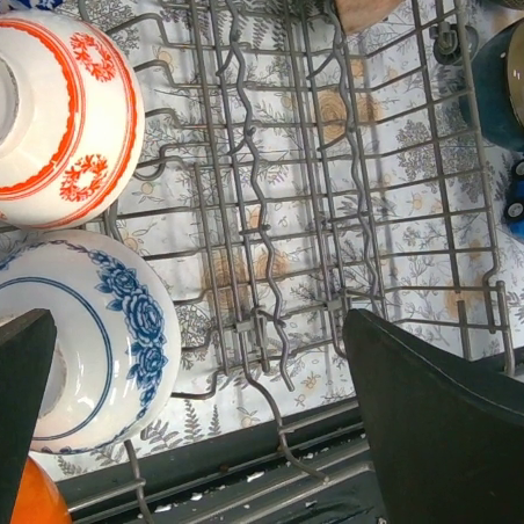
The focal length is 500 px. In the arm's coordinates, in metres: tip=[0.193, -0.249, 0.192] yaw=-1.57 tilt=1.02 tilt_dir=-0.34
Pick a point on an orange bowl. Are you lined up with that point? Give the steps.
Orange bowl: at (44, 497)
Where the gripper would land, going straight down: (110, 302)
Gap right in the image ≈ -0.024 m
Gap up in the image ≈ -0.089 m
Image right, in the arm's axes = (cos(yaw), sin(yaw)) = (cos(-1.57), sin(-1.57)) = (0.001, -1.000)
Image up, in the arm's axes = (-sin(yaw), cos(yaw)) = (1.000, 0.001)
Move = gap right * image right + gap up * image up = -0.024 * (0.001, -1.000) + (-0.089) * (1.000, 0.001) = (-0.089, 0.024) m
New position = tip + move = (0.193, -0.249) + (-0.089, 0.024) = (0.104, -0.225) m
Length of the move = sqrt((-0.089)^2 + 0.024^2) = 0.092 m
Lined up (within 0.02 m)? 0.092 >= 0.02, so no
